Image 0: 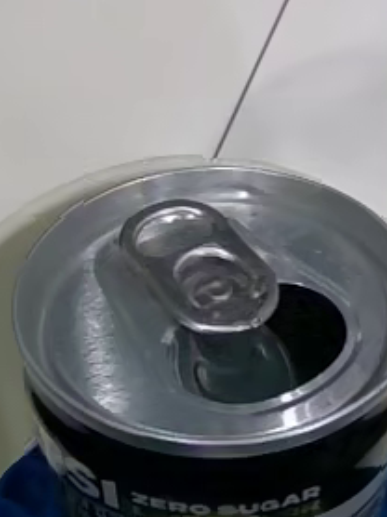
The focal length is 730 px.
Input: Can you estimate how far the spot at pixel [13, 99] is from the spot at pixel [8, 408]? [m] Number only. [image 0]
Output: 0.284
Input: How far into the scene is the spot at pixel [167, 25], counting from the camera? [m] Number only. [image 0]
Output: 0.525
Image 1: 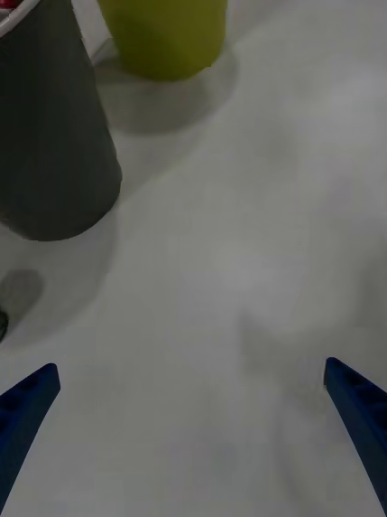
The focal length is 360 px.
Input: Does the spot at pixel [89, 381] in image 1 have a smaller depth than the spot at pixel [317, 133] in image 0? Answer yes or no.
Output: Yes.
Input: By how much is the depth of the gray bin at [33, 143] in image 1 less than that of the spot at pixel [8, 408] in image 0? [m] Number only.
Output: 0.045
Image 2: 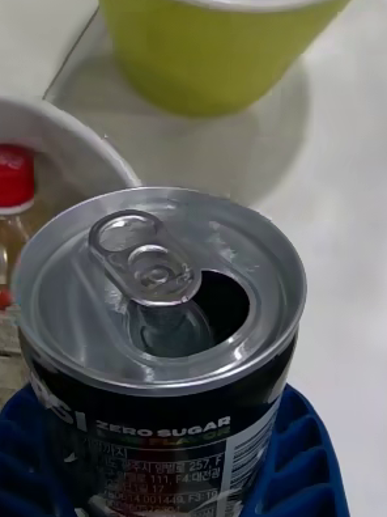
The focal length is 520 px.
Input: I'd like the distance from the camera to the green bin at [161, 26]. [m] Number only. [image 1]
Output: 0.427
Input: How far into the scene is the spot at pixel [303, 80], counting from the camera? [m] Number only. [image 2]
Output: 0.464
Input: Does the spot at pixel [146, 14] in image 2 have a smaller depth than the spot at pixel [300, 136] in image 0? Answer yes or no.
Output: Yes.
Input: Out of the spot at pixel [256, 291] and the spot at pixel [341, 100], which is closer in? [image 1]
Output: spot at pixel [256, 291]
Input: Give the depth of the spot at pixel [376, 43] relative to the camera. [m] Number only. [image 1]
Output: 0.492
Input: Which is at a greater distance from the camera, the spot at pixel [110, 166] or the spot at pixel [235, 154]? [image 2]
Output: spot at pixel [235, 154]
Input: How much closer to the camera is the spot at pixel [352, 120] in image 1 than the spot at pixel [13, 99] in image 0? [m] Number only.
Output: 0.092
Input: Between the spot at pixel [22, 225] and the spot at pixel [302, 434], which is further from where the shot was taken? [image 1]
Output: spot at pixel [22, 225]
